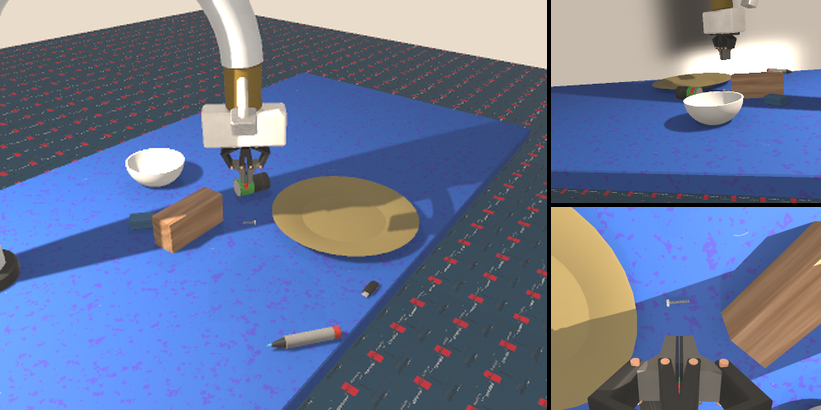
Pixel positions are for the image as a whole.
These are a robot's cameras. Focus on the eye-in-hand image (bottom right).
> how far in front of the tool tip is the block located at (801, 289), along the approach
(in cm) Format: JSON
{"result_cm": 3.1}
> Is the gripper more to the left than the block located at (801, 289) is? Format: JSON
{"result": true}
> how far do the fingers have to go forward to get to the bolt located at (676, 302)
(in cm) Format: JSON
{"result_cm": 8.1}
